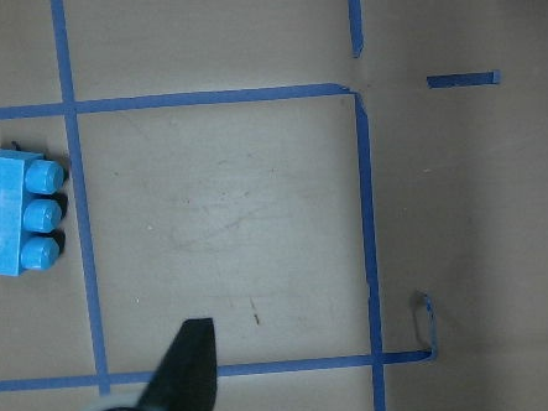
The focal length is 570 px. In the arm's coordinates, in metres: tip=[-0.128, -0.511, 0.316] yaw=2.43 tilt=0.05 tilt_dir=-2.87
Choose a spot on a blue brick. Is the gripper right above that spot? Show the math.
Blue brick: at (14, 211)
Where the gripper would land: (357, 163)
Error right in the picture ~ -0.271 m
Error up in the picture ~ -0.027 m
Picture right, in the arm's axes = (cos(yaw), sin(yaw)) = (cos(2.43), sin(2.43)) = (-0.757, 0.653)
Picture up, in the arm's axes = (-sin(yaw), cos(yaw)) = (-0.653, -0.757)
Move = error right * picture right + error up * picture up = -0.271 * (-0.757, 0.653) + (-0.027) * (-0.653, -0.757) = (0.223, -0.157) m
Target = tip + move = (-0.128, -0.511) + (0.223, -0.157) = (0.095, -0.668) m
Length of the move = sqrt(0.223**2 + (-0.157)**2) = 0.273 m
Lined up (within 0.02 m)? 0.273 >= 0.02, so no
